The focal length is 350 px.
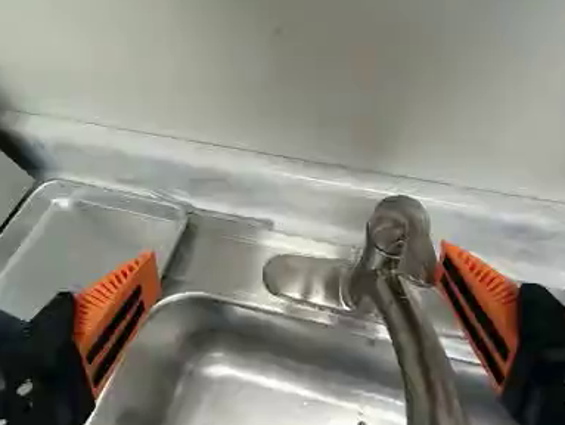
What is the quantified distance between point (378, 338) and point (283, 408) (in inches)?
9.59

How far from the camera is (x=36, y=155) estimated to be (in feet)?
1.687

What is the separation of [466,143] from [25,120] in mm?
553

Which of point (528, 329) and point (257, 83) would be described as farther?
point (257, 83)

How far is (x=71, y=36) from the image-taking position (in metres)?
0.336

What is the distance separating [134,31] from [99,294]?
265 millimetres

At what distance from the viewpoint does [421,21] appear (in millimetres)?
237

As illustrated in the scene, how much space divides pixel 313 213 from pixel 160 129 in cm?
22.0

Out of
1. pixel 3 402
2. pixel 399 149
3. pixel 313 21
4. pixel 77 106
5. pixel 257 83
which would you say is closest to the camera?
pixel 3 402

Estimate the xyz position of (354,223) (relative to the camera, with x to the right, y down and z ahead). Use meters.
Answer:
(0.092, 0.013, 0.449)

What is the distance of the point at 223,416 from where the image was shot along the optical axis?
1.856ft

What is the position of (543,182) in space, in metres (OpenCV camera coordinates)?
(0.266, -0.031, 0.348)

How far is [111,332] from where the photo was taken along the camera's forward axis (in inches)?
5.75

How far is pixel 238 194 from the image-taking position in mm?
468

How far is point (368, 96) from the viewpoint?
1.013 feet

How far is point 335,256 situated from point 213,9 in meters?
0.309

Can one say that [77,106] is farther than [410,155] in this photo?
Yes

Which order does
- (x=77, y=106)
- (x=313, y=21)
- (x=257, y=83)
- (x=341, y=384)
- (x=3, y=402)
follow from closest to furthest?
1. (x=3, y=402)
2. (x=313, y=21)
3. (x=257, y=83)
4. (x=77, y=106)
5. (x=341, y=384)

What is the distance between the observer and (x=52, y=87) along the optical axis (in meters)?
0.419

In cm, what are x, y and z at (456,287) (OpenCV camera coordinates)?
(7.8, 3.3, 16.0)

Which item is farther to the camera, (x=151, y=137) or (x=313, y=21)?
(x=151, y=137)

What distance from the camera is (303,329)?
0.460m

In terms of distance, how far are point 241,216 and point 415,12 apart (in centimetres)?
33.5
